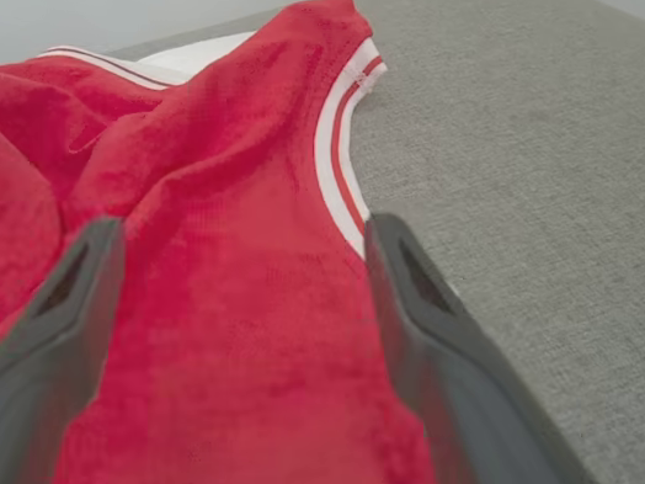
The spot at (x=506, y=234) is how far from the spot at (x=240, y=224) in centimeters? Roughly is fine. Just the number.

10

how far away is the spot at (x=240, y=224) from the camera in this shot
Answer in centimeters. Roughly is fine. Just the number.

22

Tell me the distance between the camera and the spot at (x=587, y=346). Answer in centimeters. Roughly is fine. Just the number.

18

Measure how far the spot at (x=554, y=48) and the spot at (x=632, y=315) are from each other. Answer in centimeters. Roughly is fine. Just the number.

19

Straight-line distance, the spot at (x=20, y=91) to the spot at (x=587, y=346) in centimeters? Roughly is fine. Just the number.

23

